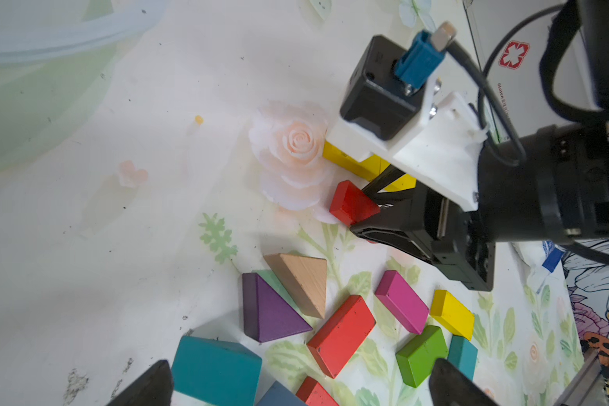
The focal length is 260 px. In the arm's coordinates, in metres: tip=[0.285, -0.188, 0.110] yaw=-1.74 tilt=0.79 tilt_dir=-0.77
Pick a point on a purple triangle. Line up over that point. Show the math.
Purple triangle: at (270, 317)
Where the gripper would land: (230, 326)
Offset right in the image ≈ 0.018 m
Offset up in the image ≈ 0.008 m
Image right, in the arm's axes = (cos(yaw), sin(yaw)) = (cos(-1.74), sin(-1.74)) = (-0.168, -0.986)
Image up, in the arm's axes = (-sin(yaw), cos(yaw)) = (0.986, -0.168)
Move = offset right × image right + offset up × image up = 0.018 × (-0.168, -0.986) + 0.008 × (0.986, -0.168) = (0.005, -0.019) m
Goal = tip + move = (0.285, -0.188) + (0.005, -0.019) = (0.290, -0.207) m
Length of the move = √(0.005² + (-0.019)²) = 0.01965 m
Already lined up (within 0.02 m)? 0.01965 < 0.02, so yes
